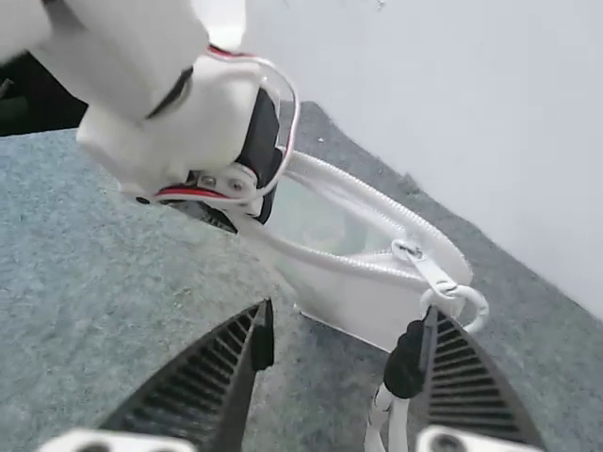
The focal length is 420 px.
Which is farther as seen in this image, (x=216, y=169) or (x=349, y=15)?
(x=349, y=15)

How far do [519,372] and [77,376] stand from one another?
335 mm

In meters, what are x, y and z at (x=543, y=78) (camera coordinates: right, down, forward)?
(0.209, -0.133, 0.383)

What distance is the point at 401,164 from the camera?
533 mm

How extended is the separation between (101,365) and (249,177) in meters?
0.216

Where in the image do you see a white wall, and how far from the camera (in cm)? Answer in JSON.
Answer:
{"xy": [424, 93], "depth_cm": 48.4}

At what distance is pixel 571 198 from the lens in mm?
393

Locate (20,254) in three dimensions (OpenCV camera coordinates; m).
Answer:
(-0.246, 0.024, 0.361)

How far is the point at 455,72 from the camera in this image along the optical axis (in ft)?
1.468

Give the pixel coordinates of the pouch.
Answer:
(349,293)

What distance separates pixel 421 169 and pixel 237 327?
44.0cm

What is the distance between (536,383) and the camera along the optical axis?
0.335m

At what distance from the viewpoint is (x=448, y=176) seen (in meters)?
0.488

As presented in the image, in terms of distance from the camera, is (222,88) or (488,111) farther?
(488,111)

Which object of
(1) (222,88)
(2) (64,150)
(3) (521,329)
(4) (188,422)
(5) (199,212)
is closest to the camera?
(4) (188,422)

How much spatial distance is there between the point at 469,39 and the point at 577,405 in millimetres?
343

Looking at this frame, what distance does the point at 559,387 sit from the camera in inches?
13.19

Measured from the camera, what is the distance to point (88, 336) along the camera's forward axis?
32.6 centimetres

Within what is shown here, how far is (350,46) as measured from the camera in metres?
0.549
